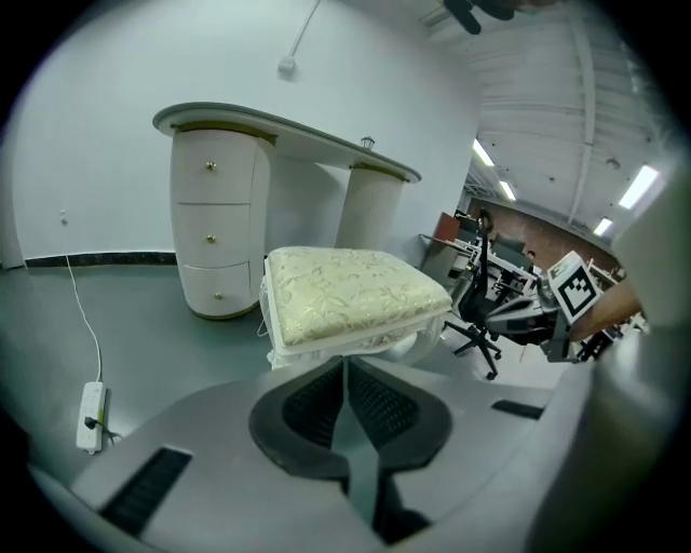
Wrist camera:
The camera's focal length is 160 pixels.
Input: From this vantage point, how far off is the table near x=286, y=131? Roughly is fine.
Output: 37cm
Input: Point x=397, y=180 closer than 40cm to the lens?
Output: no
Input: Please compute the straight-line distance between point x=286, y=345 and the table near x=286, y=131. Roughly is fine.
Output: 56cm
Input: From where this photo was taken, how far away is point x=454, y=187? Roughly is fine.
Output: 142cm
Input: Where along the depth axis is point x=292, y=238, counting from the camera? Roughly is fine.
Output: 103cm
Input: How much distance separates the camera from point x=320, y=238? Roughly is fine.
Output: 112cm
